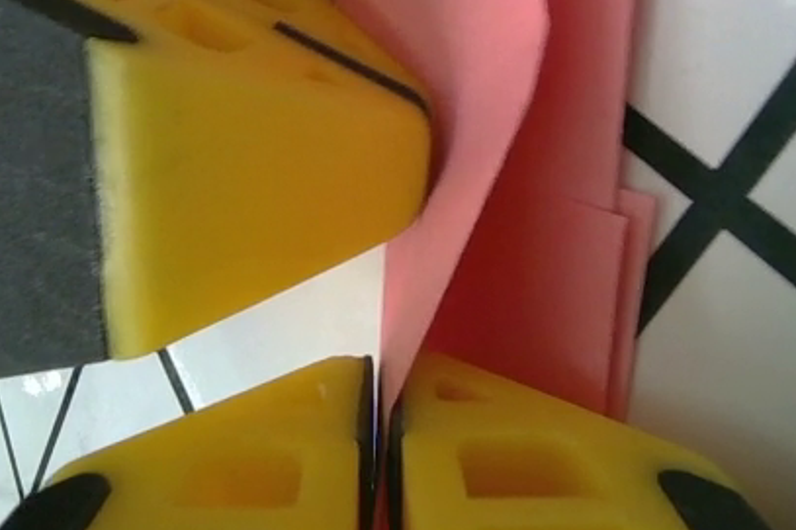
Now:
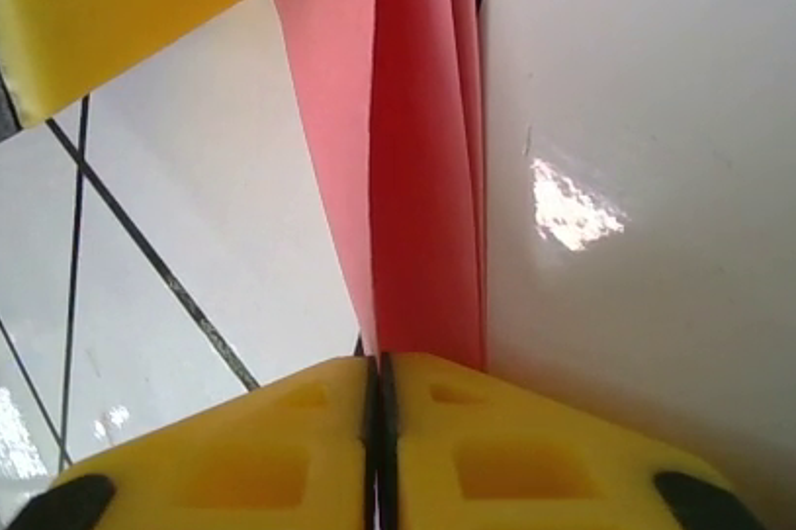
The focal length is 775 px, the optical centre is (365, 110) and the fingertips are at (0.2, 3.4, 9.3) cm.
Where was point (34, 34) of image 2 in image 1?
[148, 278]
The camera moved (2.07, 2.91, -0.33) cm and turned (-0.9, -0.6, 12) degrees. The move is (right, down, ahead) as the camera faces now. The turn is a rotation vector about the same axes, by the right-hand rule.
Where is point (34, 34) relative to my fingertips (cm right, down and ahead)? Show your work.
Same point in image 1: (148, 278)
Lens distortion: small
Without the rotation = (148, 278) rotated by (0.9, 0.6, -12) degrees = (196, 305)
Shift in y = 305 - 34 = 271 px
Pixels from centre = 305 - 110 = 195 px
Depth = (focal length × move down - pixels from centre × move ahead) / shift = (775 × 2.91 - 195 × (-0.33)) / 271 = (2255.25 - (-64.35)) / 271 = 2319.6 / 271 = 8.6 cm
Right of the camera = (x - centre x) × depth / focal length = (34 - 365) × 8.6 / 775 = -3.7 cm
Down from the camera = (y - centre y) × depth / focal length = (34 - 110) × 8.6 / 775 = -0.8 cm
From the fingertips = (right, down, depth) - fingertips = (-3.7, -0.8, 8.6) - (0.2, 3.4, 9.3) = (-3.9, -4.2, -0.7) cm
Between the fingers? no
